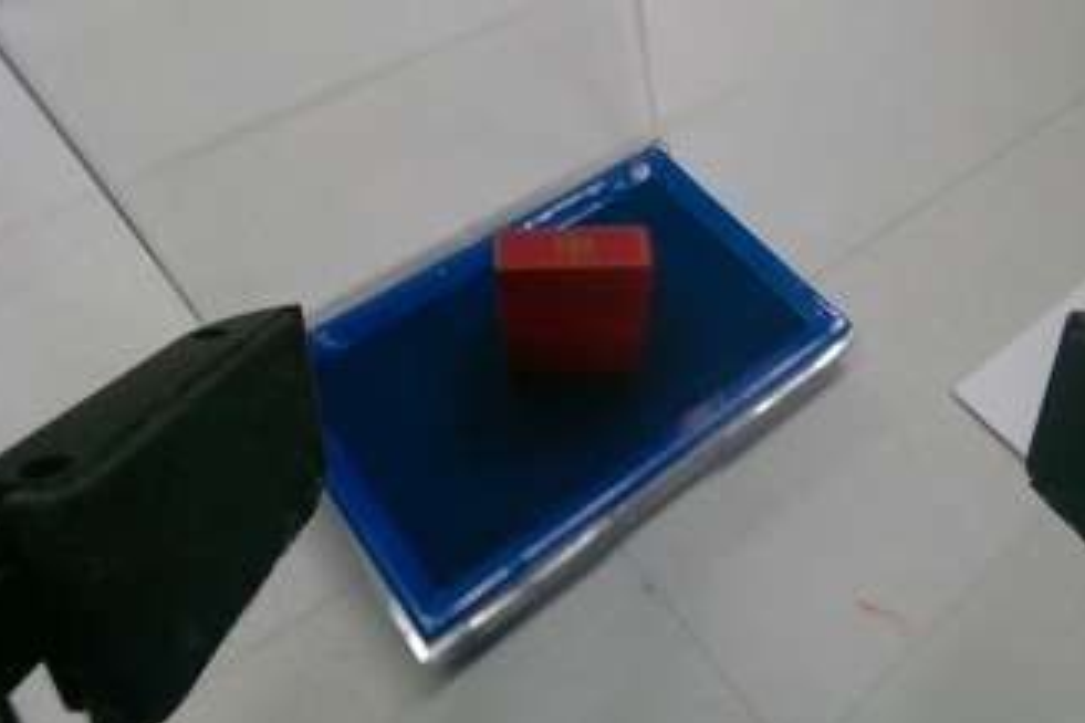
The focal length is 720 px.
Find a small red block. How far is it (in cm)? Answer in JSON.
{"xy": [569, 300], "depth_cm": 16.0}
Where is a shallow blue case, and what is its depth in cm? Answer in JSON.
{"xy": [426, 482], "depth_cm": 16.6}
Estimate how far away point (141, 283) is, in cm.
20.3
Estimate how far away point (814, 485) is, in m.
0.188
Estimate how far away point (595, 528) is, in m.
0.164
